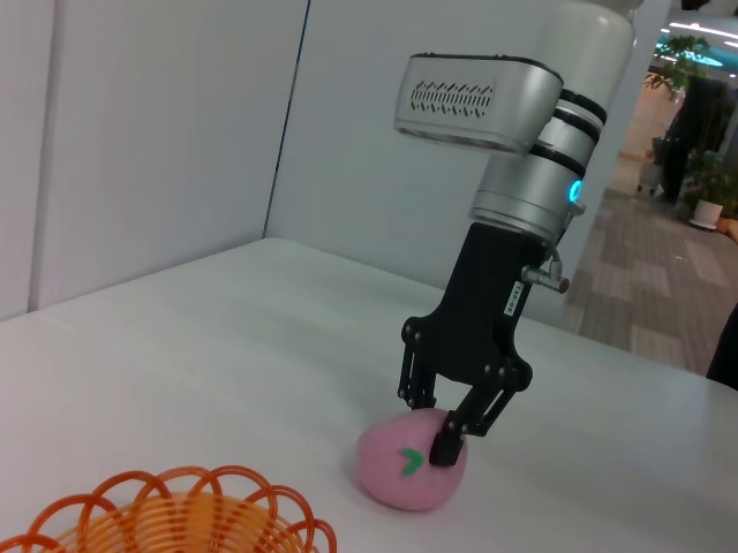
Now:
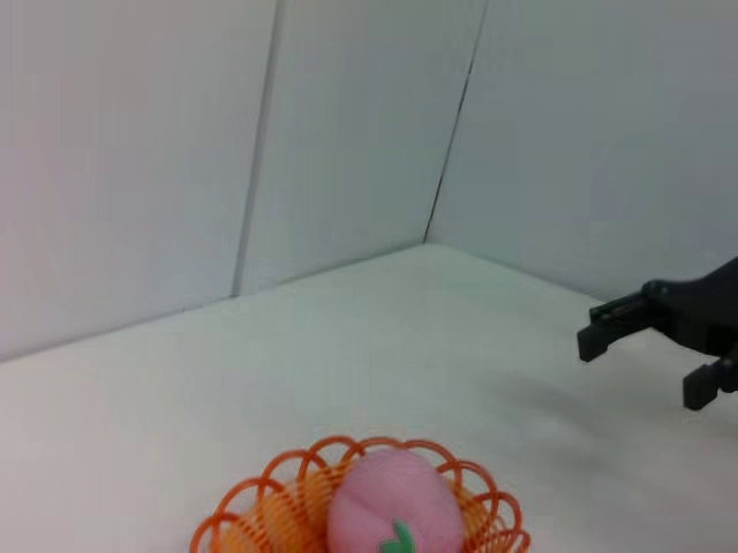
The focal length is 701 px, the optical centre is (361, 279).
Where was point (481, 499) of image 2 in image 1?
[296, 529]
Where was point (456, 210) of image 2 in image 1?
[292, 202]
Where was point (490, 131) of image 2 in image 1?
[321, 120]
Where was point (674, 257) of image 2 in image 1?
hidden
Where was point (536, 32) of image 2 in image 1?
[360, 17]
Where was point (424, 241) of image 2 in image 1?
[264, 235]
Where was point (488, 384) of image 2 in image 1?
[321, 386]
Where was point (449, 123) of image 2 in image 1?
[278, 112]
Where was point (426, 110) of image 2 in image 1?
[250, 97]
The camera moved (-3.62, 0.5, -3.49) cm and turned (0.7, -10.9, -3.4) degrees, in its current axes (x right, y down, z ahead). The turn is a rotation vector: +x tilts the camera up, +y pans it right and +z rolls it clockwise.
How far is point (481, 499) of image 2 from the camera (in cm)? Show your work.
Match in image 1: (296, 529)
Lens distortion: small
Without the rotation = (296, 529) rotated by (-0.7, 10.9, 3.4) degrees = (415, 538)
Disparity in x = 415 - 481 = -66 px
Pixels from centre = 415 - 361 = 54 px
Depth = (focal length · move right - pixels from centre · move ahead) / disparity = (701 · (-3.62) - 54 · (-3.49)) / (-66) = (-2537.62 - (-188.46)) / (-66) = -2349.16 / (-66) = 35.6 cm
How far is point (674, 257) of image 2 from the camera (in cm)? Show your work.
Match in image 1: hidden, so can't triangulate
Depth by eye ≈ 79.9 cm
